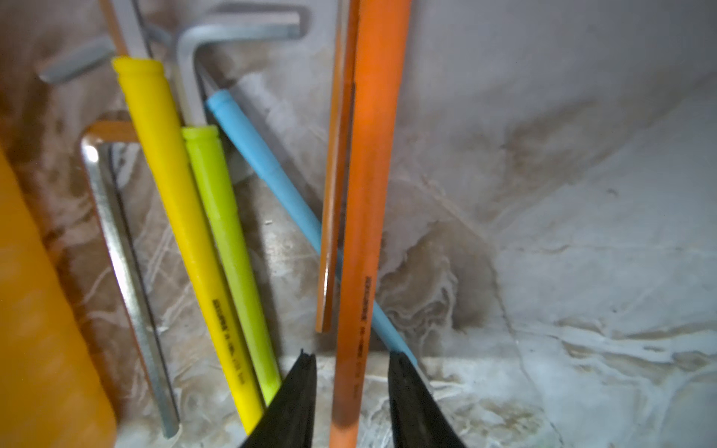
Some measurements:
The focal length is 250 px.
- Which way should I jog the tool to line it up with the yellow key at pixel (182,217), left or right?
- Left.
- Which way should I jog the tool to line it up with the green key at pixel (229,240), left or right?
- Left.
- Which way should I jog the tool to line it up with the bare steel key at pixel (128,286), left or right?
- Left.
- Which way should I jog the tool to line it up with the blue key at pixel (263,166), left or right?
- Left.
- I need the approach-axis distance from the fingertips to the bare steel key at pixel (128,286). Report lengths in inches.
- 0.2 in.
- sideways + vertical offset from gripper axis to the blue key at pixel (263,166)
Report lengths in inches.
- Left by 1.0 in; up by 2.7 in.
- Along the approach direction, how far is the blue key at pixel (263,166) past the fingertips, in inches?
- 0.3 in.
